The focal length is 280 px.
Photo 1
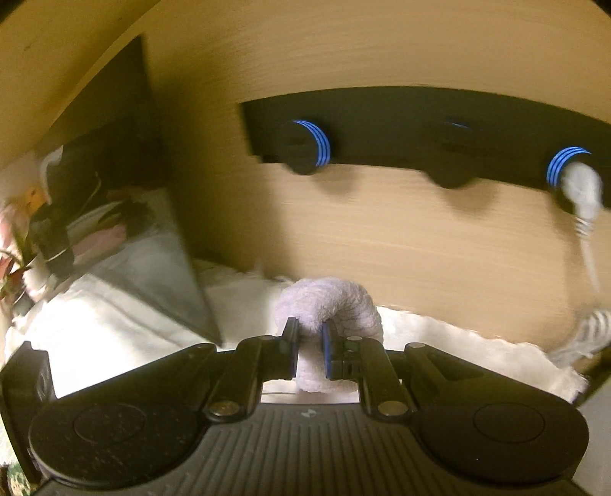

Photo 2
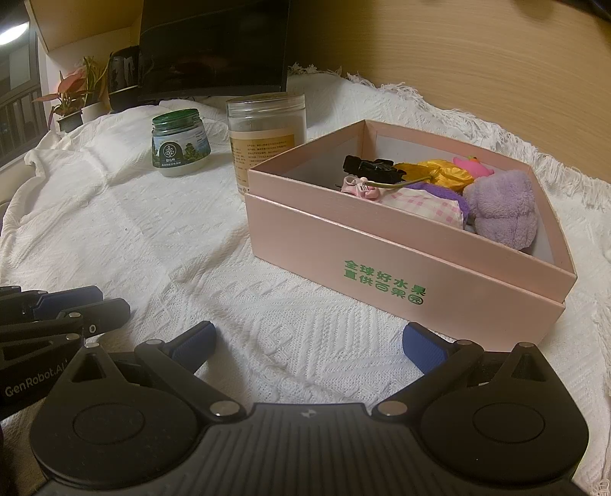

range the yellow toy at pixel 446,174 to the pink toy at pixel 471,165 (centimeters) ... 5.1
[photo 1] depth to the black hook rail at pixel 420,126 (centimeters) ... 22.7
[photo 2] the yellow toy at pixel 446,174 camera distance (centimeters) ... 21.1
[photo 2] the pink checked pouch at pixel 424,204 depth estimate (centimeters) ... 15.7
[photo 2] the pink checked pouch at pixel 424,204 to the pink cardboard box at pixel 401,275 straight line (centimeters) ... 4.7
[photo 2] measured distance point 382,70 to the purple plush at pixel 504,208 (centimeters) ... 33.2
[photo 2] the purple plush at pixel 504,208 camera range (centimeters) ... 15.2
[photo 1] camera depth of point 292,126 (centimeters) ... 27.5
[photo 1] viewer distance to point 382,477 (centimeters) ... 3.9
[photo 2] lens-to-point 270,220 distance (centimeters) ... 17.4
